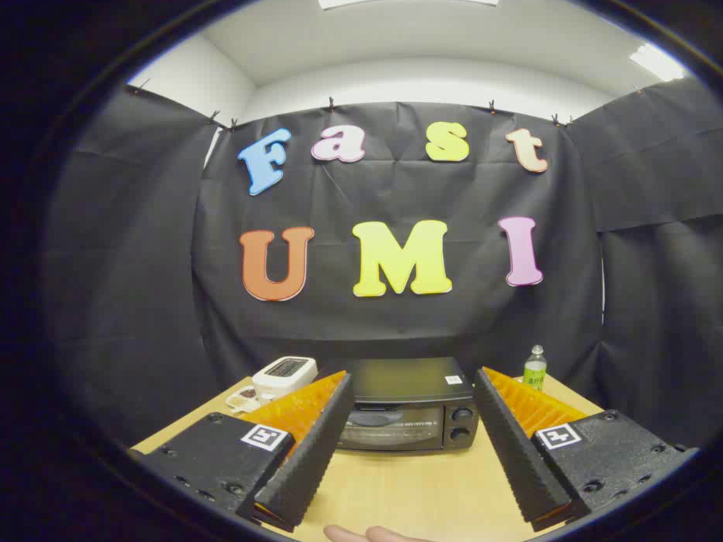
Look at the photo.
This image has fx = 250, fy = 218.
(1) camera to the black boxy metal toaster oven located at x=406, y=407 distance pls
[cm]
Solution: 37.3
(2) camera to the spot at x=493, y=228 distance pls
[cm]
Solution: 86.1
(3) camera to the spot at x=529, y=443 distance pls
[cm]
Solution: 5.2
